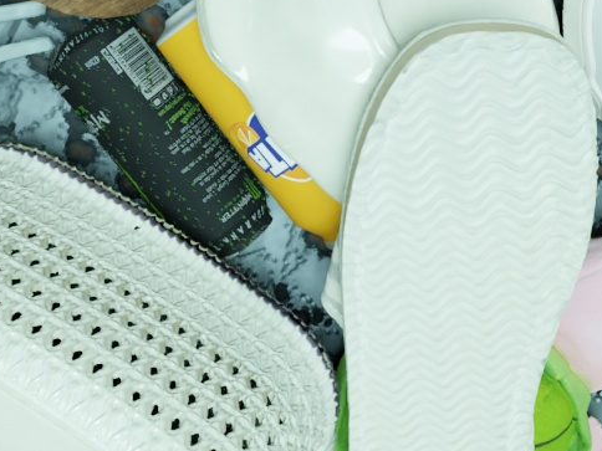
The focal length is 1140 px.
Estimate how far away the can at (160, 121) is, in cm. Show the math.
Opposite edges: (77, 30), (244, 247)
True size ≈ 14.0 cm
Apparent size = √((244 − 77)² + (247 − 30)²) = 274 px
Depth = focal length × true size ÷ apparent size = 1140 × 14.0 ÷ 274 = 58.2 cm
